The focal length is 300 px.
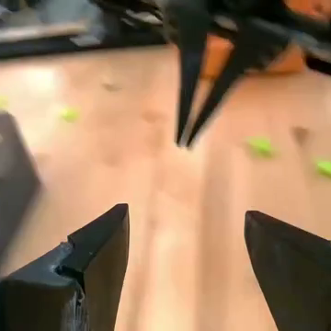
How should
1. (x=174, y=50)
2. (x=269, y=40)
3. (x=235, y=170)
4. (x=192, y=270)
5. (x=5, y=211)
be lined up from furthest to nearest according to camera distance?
(x=174, y=50), (x=235, y=170), (x=5, y=211), (x=192, y=270), (x=269, y=40)

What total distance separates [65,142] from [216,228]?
8.82 inches

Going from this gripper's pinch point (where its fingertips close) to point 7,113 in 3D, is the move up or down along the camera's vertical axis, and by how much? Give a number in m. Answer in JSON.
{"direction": "up", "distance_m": 0.069}

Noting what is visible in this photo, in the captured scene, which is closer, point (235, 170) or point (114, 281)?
point (114, 281)

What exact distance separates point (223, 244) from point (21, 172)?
19.5 cm

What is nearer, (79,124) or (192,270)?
(192,270)

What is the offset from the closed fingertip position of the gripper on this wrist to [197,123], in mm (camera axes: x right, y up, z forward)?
(12, 45, 69)

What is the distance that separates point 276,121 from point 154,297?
238 mm

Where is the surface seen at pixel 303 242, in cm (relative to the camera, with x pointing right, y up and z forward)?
(3.4, -1.9, 7.3)

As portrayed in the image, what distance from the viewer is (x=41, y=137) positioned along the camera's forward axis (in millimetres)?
389

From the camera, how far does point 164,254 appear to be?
0.244 meters

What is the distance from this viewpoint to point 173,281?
8.92 inches

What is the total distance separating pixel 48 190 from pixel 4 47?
18.06 inches

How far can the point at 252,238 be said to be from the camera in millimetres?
97

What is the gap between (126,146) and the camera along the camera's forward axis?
352 millimetres

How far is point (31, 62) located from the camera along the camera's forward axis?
574 millimetres

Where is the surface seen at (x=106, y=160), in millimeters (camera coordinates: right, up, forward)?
(-68, 6, 339)

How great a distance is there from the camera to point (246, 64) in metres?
0.167

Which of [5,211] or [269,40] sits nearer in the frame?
[269,40]

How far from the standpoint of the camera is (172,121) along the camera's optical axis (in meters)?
0.375

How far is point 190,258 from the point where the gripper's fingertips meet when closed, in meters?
0.140

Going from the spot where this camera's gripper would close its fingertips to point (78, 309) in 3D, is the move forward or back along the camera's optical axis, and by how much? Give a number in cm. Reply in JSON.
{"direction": "back", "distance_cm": 5.3}

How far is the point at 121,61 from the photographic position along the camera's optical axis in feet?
1.726

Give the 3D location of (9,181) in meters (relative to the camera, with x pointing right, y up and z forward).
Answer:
(-0.138, -0.014, 0.258)

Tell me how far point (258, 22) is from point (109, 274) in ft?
0.495

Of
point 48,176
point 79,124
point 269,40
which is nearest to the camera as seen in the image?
point 269,40

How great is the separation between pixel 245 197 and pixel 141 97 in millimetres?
225
